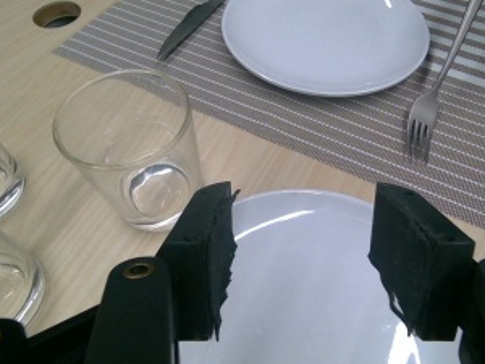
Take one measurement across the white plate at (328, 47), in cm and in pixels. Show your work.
Real span ≈ 18.5 cm
Edges: (230, 48), (427, 48)
Span in pixels = 427 - 230 = 197 px
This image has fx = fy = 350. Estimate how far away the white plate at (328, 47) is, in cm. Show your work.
Depth = focal length · real span / span in pixels = 350 · 18.5 / 197 = 32.9 cm
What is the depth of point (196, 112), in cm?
30.6
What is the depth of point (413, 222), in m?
0.081
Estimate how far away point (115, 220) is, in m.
0.252
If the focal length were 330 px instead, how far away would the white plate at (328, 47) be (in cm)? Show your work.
Depth = focal length · real span / span in pixels = 330 · 18.5 / 197 = 31.0 cm
